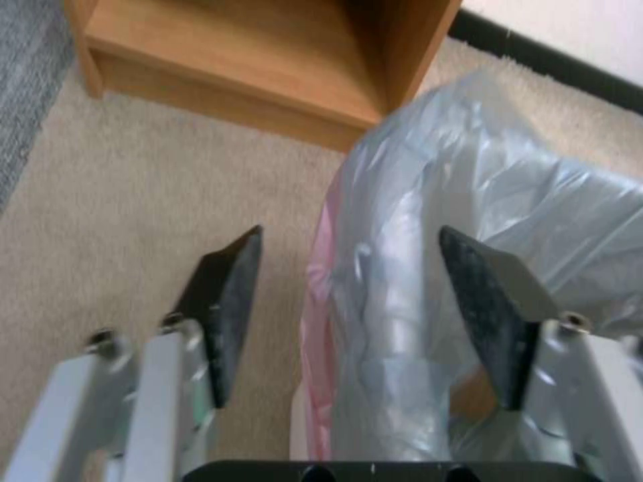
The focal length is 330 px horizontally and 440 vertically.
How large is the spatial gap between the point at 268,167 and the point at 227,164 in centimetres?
5.4

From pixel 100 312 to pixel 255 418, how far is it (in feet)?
0.55

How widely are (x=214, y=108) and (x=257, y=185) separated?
0.10 m

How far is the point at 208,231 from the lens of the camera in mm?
384

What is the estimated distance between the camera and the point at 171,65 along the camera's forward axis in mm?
378

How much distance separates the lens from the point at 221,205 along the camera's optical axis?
0.40 metres

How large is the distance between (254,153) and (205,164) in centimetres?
6.6

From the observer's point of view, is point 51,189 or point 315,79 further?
point 315,79

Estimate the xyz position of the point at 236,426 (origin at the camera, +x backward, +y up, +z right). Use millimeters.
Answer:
(-310, -133, -80)

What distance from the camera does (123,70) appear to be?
391 millimetres

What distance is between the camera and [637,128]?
0.84 metres

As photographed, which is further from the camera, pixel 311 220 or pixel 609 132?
pixel 609 132

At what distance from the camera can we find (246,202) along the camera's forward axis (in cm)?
41.4

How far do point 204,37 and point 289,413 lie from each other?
1.140 feet

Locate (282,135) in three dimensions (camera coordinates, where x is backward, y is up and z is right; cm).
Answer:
(-46.7, 11.2, -5.4)

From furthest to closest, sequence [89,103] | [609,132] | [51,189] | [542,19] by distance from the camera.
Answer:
[609,132]
[542,19]
[89,103]
[51,189]

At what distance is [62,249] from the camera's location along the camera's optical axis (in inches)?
12.91

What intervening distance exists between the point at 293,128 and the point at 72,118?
0.877ft

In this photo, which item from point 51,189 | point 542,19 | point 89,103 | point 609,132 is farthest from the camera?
point 609,132

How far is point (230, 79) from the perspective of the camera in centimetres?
39.3

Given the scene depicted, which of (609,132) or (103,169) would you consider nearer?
(103,169)

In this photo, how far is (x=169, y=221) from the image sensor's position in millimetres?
374

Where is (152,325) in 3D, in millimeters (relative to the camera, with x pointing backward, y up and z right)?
(-323, -64, -167)
